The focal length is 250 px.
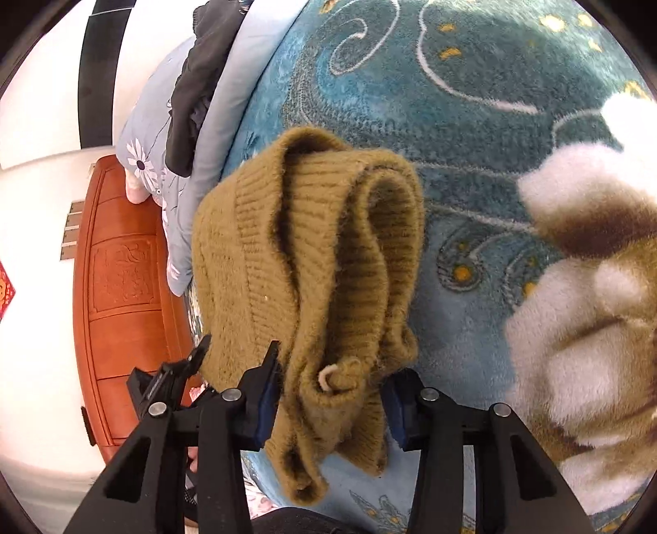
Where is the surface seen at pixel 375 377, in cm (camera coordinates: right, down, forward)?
(1.9, 3.6, 9.2)

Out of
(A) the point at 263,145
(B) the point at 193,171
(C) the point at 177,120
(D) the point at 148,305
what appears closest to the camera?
(A) the point at 263,145

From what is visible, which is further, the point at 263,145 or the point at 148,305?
the point at 148,305

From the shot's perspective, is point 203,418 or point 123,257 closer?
point 203,418

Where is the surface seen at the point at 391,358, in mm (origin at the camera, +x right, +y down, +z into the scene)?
(23, 27, 87)

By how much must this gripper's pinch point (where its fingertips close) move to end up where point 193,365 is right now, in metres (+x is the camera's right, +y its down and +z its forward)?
(-0.157, 0.058, 0.124)

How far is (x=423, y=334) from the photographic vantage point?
10.5 centimetres

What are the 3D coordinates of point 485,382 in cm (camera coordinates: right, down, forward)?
(6.2, 3.9, 7.9)

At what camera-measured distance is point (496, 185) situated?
2.81 inches

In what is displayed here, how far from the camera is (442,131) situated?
84 millimetres

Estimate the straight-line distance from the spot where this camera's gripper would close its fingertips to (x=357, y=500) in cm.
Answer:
15.9

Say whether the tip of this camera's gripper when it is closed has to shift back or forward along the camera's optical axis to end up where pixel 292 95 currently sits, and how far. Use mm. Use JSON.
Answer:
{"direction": "forward", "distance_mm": 43}

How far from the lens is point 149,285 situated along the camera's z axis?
0.931m

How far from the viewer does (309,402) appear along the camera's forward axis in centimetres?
9.1

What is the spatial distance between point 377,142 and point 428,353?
0.106 metres

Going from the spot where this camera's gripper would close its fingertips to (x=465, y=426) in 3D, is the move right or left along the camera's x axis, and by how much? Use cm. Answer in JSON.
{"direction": "right", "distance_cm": 4.4}

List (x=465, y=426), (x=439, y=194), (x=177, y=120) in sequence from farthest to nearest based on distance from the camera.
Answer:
1. (x=177, y=120)
2. (x=439, y=194)
3. (x=465, y=426)

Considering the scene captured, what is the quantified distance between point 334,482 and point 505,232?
0.247 m

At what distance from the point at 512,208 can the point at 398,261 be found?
47mm

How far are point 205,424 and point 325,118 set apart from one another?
177 mm

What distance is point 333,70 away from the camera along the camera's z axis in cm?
12.8

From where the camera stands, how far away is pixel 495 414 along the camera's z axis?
62mm

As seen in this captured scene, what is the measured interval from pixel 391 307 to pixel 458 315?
0.030m

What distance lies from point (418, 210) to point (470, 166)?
3.1cm

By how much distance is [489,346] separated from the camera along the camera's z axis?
0.079 metres

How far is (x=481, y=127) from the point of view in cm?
6.9

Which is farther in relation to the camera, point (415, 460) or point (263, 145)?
point (263, 145)
